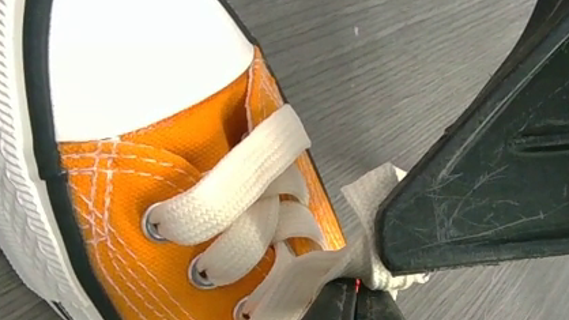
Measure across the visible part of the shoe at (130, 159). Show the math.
Actual size ≈ 7.9 cm
Edges: (2, 249), (265, 65)
Apparent size = sqrt((265 - 2)^2 + (249 - 65)^2) = 321 px
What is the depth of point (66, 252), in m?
0.127
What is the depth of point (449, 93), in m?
0.311
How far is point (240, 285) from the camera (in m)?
0.144
